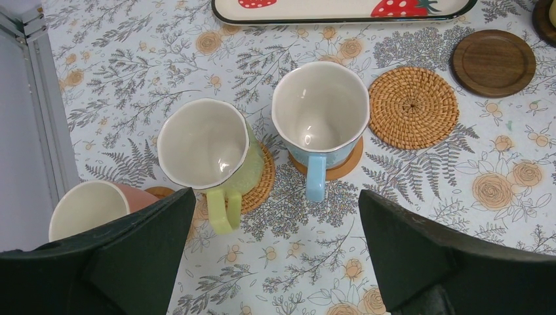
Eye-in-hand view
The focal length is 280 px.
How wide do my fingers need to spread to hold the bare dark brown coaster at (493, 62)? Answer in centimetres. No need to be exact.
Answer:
Looks like 9 cm.
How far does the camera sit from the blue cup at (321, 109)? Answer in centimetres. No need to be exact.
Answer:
It's 32 cm away.
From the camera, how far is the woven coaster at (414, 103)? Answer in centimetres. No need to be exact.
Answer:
Estimated at 34 cm.
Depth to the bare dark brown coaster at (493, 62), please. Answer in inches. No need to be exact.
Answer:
About 13 in from the camera.
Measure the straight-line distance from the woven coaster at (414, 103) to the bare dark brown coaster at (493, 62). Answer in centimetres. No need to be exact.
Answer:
About 11 cm apart.
